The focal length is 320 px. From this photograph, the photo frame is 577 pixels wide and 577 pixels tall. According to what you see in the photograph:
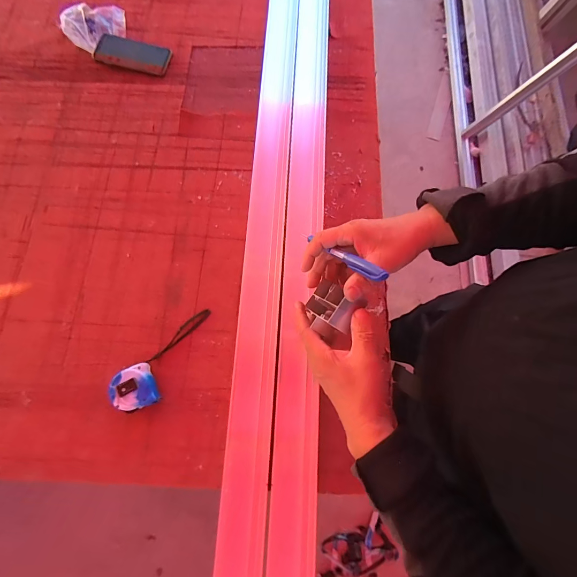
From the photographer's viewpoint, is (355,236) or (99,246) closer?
(355,236)

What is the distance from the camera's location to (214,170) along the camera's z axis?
65.6cm

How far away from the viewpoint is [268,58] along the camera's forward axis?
0.703 m

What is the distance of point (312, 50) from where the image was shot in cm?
70.6

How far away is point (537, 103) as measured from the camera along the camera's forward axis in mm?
1532

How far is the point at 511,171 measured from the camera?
4.900 ft

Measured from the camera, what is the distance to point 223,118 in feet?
2.284

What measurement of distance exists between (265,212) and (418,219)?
0.342 meters

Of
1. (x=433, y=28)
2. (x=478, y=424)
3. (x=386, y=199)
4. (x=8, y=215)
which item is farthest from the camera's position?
(x=433, y=28)

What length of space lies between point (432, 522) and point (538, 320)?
0.199m

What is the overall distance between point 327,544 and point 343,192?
110.4 cm

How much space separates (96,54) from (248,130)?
0.405m

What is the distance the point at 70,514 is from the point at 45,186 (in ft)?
3.740

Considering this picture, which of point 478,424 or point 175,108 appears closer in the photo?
point 478,424

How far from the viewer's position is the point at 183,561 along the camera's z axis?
1.059 m

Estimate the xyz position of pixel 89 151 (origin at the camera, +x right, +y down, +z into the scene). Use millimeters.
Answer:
(-421, -289, 675)

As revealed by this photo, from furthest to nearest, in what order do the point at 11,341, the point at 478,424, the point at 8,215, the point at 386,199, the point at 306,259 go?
the point at 386,199, the point at 8,215, the point at 11,341, the point at 306,259, the point at 478,424

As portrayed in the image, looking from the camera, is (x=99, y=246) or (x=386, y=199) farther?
(x=386, y=199)

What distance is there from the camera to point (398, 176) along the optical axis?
4.726 feet

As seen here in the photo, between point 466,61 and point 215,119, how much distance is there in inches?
65.30

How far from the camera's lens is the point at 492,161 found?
1489mm

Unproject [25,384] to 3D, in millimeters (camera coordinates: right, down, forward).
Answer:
(-455, 165, 553)

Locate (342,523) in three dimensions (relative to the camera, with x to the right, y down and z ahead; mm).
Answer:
(178, 770, 1047)
